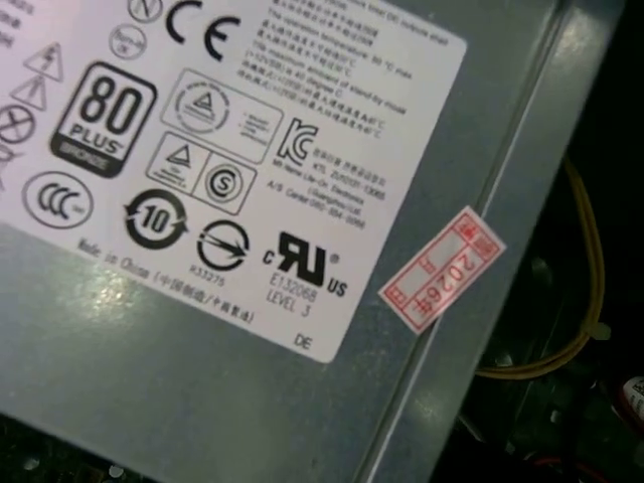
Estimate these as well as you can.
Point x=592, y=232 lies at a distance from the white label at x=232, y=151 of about 11.4 cm.
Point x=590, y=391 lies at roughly 13.5 cm from the camera.
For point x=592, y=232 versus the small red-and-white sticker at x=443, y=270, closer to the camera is the small red-and-white sticker at x=443, y=270.
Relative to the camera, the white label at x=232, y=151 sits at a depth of 4.7 cm.
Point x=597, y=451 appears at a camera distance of 19.8 cm.
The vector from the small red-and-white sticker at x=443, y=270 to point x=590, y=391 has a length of 12.7 cm.
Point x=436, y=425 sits 4.6 cm from the camera.
